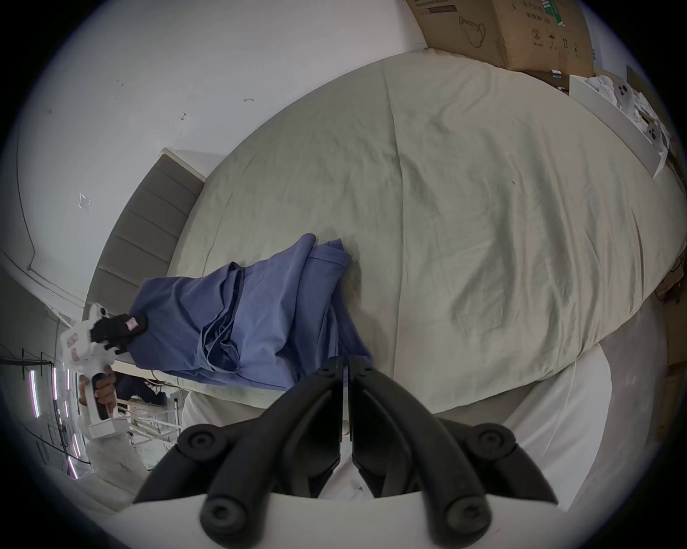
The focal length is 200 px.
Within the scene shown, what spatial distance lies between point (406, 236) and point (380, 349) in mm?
121

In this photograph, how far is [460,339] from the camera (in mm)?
152

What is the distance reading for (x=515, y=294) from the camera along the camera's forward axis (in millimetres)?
138

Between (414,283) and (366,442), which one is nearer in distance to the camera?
(366,442)

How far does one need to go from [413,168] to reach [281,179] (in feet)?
0.935

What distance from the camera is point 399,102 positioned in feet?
1.064

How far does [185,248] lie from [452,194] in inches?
33.26

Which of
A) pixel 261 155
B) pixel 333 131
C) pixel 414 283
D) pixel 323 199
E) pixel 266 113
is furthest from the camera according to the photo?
pixel 266 113

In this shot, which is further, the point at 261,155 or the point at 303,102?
the point at 303,102

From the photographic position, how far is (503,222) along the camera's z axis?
0.530 ft

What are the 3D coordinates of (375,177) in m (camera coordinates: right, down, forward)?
(0.045, -0.139, 0.265)

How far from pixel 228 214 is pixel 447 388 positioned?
585 millimetres

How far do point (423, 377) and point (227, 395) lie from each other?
295 millimetres

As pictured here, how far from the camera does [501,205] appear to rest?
6.59 inches

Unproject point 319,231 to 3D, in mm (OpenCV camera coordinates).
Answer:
(-33, -61, 277)

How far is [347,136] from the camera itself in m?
0.347

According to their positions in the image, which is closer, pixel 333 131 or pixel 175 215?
pixel 333 131

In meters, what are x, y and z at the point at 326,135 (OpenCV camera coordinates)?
(-0.039, -0.318, 0.391)

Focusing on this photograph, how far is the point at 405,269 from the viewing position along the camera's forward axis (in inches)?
7.82

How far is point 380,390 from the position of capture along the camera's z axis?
0.071 m

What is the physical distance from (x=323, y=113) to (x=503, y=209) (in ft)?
1.800

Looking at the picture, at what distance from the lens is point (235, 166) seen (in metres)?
0.672

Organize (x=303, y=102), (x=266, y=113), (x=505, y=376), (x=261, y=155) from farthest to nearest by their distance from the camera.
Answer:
(x=266, y=113) > (x=303, y=102) > (x=261, y=155) > (x=505, y=376)
